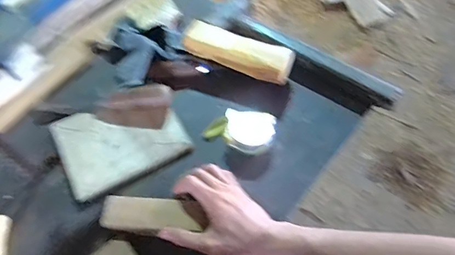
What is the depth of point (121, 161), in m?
0.61
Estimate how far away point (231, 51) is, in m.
0.64
